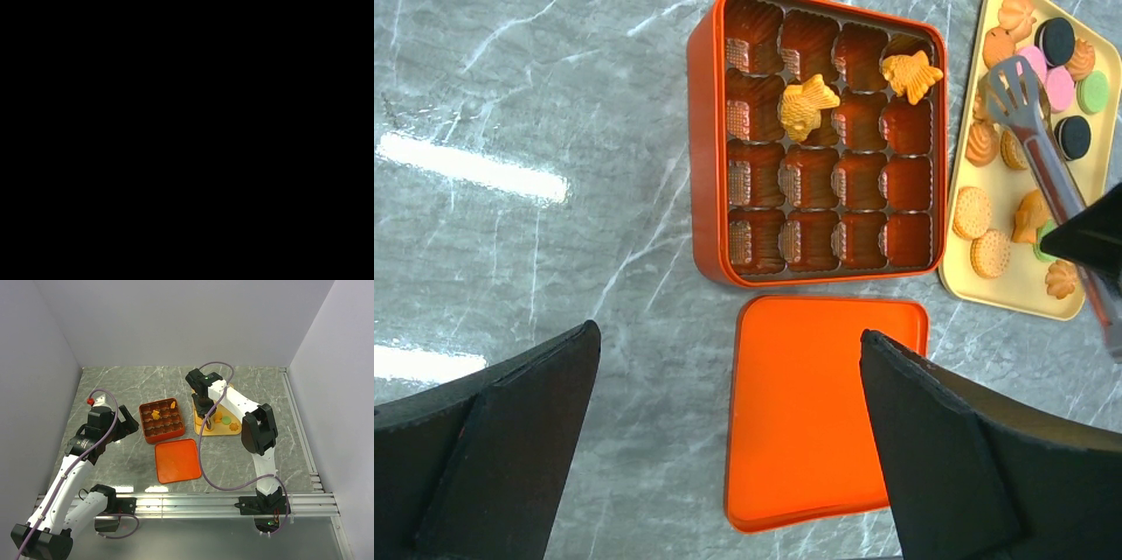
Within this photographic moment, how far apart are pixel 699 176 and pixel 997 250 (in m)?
0.307

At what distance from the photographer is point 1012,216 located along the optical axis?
0.460 meters

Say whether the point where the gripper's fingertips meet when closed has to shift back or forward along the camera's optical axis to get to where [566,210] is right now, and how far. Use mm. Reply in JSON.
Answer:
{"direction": "forward", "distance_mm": 142}

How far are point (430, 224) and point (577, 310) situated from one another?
97 mm

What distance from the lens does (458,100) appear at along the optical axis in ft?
0.868

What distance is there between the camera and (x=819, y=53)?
328mm

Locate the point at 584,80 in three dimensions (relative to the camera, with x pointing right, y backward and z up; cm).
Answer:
(-10.4, -29.2, 13.0)

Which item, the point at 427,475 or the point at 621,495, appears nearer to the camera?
the point at 427,475

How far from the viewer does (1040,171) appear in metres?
0.361

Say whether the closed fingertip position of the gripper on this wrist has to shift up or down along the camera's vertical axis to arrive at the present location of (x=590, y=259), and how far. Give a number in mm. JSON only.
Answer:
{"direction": "up", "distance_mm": 33}

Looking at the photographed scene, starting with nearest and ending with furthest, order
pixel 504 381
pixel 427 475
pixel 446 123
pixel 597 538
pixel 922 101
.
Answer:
pixel 427 475 → pixel 504 381 → pixel 446 123 → pixel 597 538 → pixel 922 101

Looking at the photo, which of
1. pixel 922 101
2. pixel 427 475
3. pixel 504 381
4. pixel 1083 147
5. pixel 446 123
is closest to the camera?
pixel 427 475

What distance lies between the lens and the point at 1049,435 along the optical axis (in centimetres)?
6.5

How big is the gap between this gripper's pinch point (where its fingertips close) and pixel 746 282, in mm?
136

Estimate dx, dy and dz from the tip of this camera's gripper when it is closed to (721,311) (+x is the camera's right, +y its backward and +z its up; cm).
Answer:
(-1.2, -19.0, -0.4)

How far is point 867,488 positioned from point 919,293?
0.181m

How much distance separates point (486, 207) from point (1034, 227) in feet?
1.588

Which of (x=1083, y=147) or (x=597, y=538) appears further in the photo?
(x=1083, y=147)

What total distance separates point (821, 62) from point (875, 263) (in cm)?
15.3

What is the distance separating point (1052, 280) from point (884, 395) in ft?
1.525

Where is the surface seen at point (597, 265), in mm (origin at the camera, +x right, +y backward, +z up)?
(-98, -302, 12)

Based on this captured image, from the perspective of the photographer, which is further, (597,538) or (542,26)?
(597,538)

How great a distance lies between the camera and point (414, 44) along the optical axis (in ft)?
0.835

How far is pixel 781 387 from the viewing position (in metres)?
0.363

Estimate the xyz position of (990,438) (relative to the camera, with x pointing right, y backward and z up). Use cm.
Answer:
(3.8, -7.1, -2.5)

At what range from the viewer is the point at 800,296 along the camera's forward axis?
362 millimetres

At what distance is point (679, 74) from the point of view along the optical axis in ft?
1.037
